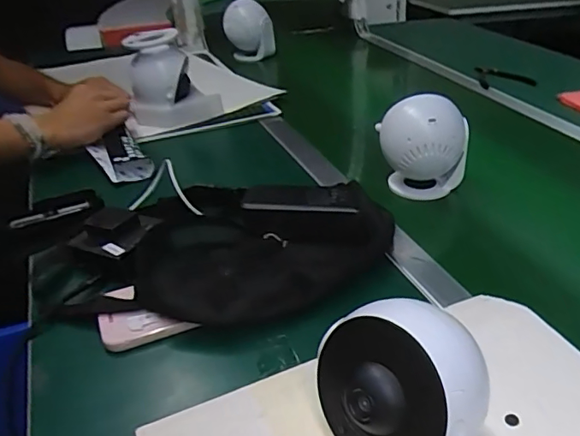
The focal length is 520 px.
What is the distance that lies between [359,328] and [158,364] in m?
0.229

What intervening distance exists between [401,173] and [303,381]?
1.261 ft

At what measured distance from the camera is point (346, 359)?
11.90 inches

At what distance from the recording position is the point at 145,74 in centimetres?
91.8

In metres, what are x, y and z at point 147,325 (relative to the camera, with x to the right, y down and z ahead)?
(-0.126, 0.098, 0.484)

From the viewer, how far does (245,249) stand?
0.551 metres

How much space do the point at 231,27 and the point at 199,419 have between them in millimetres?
1030

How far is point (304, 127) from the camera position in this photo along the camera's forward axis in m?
1.113

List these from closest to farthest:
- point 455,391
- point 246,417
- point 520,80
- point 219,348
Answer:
point 455,391 < point 246,417 < point 219,348 < point 520,80

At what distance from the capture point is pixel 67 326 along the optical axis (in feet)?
1.600

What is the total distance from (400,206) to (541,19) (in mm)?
1900

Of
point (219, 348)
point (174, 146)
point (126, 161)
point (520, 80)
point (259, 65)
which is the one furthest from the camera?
point (259, 65)

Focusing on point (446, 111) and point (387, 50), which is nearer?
point (446, 111)

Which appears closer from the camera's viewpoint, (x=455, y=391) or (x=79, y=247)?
(x=455, y=391)

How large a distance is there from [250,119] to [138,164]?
24.0 cm

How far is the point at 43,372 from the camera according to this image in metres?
0.454

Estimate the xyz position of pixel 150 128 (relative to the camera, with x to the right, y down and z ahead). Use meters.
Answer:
(-0.222, -0.143, 0.923)

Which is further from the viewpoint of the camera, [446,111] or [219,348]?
[446,111]

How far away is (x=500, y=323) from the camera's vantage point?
43.5 cm

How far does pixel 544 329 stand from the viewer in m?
0.422

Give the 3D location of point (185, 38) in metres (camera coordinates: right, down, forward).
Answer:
(-0.237, -0.415, 1.334)

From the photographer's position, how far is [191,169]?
0.902m

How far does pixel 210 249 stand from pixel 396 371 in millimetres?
307
